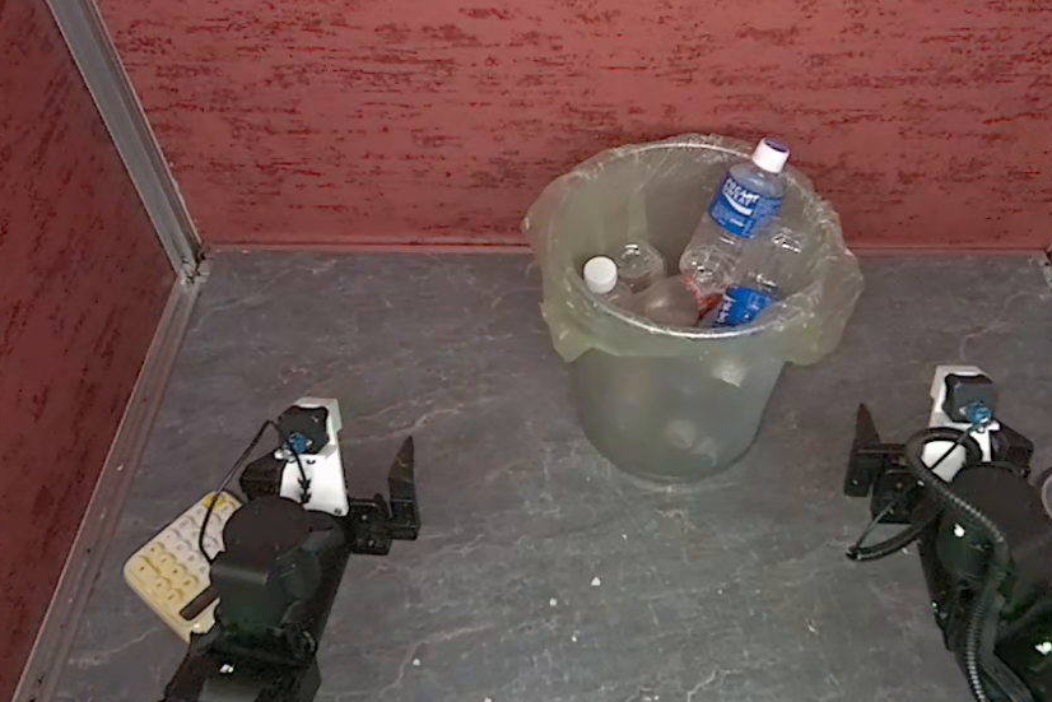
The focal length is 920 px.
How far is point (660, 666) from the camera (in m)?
0.89
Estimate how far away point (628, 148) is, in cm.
94.0
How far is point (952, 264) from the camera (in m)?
1.23
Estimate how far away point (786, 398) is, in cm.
109.7
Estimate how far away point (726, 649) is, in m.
0.90
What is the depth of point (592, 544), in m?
0.98
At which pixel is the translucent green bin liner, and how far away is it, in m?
(680, 241), 0.970 m
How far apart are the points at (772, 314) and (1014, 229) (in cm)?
62.0
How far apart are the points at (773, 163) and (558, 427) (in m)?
0.39
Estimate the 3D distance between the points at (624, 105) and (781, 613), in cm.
59.4
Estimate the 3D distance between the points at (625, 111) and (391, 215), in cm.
35.2
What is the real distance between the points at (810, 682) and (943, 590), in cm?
28.8
